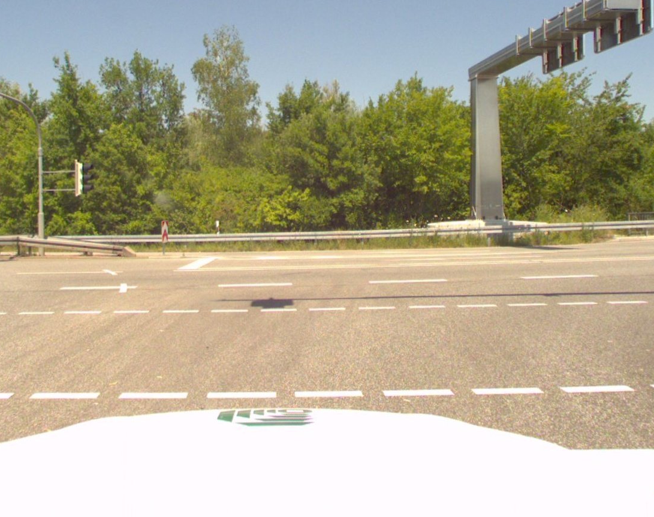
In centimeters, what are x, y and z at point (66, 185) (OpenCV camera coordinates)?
(-1321, -362, 2787)

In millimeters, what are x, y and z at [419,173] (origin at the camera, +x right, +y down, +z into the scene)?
(4151, -3920, 27094)

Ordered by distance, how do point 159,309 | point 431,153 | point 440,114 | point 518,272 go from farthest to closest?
point 440,114, point 431,153, point 518,272, point 159,309

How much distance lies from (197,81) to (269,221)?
664 inches

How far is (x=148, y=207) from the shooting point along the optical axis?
1135 inches

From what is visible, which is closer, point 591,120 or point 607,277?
point 607,277

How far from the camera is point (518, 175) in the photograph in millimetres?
36311

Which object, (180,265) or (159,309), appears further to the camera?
(180,265)

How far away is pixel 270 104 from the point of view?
104 feet

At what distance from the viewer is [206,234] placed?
28.2m

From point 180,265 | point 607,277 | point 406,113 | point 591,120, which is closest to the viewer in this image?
point 607,277

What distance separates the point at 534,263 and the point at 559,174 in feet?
73.2

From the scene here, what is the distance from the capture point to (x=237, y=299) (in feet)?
30.5

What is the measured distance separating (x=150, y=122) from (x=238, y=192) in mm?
6707

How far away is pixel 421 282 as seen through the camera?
37.4ft

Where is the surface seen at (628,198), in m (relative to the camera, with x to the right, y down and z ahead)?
(16.02, -3.37, 33.31)

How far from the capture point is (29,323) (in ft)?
24.1

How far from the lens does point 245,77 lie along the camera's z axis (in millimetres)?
38246

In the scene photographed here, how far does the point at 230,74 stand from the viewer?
124 ft

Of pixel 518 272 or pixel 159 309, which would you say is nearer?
pixel 159 309

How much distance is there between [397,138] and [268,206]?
6.64m

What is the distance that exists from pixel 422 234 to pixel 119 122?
20.1 metres

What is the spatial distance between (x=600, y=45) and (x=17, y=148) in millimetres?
26508
